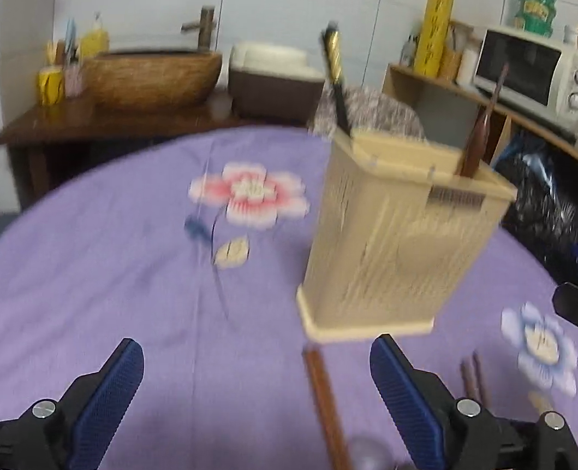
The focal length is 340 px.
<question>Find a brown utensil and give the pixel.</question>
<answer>[482, 129]</answer>
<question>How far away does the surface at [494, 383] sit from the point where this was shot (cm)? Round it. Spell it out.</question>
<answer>twenty-five centimetres</answer>
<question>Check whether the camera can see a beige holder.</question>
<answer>yes</answer>
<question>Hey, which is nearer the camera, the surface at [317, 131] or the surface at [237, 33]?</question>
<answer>the surface at [317, 131]</answer>
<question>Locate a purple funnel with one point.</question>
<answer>purple funnel not visible</answer>
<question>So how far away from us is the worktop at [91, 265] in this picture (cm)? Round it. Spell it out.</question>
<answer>twenty-seven centimetres</answer>
